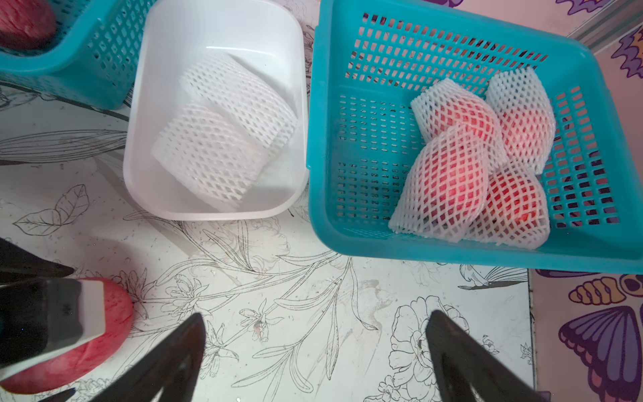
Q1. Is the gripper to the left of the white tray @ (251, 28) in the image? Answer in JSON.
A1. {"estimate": false}

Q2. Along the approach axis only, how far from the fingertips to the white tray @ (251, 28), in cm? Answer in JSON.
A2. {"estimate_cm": 29.2}

